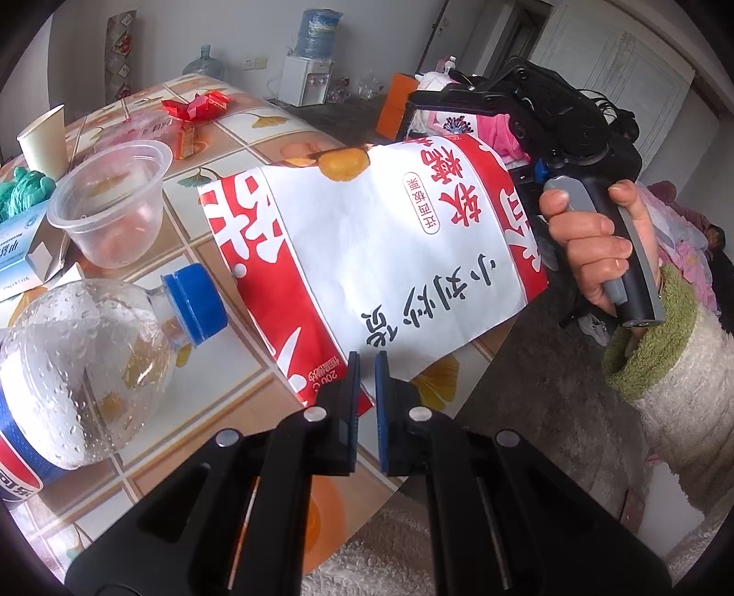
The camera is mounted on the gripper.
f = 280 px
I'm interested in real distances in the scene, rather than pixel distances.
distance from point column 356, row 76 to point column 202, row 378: 261.7 centimetres
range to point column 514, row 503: 4.4 centimetres
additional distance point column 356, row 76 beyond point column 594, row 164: 178.0 centimetres
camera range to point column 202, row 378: 10.9 centimetres
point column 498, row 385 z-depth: 73.3 centimetres
